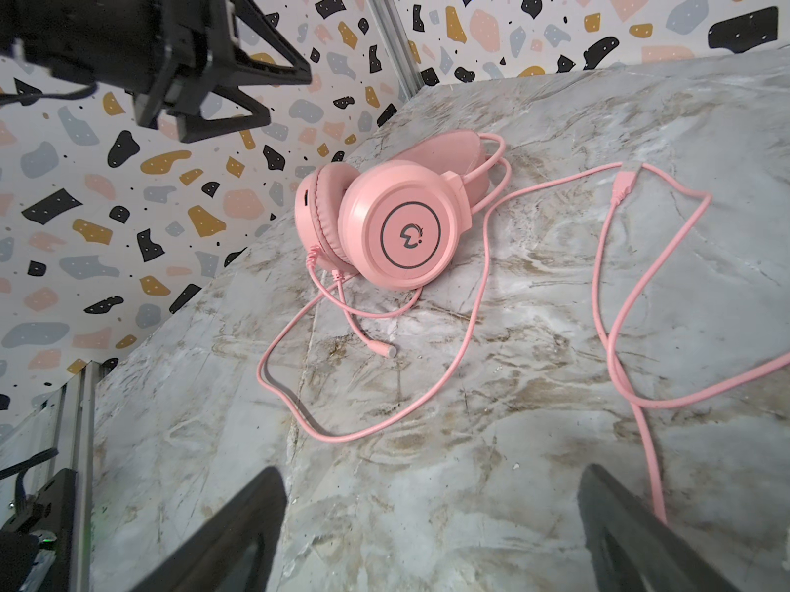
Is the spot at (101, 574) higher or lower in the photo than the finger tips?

Lower.

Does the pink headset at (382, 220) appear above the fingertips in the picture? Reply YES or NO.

YES.

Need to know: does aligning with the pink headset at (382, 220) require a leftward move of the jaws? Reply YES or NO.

YES.

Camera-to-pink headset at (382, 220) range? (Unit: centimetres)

25.7 centimeters.

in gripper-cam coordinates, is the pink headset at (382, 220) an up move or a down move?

Up.

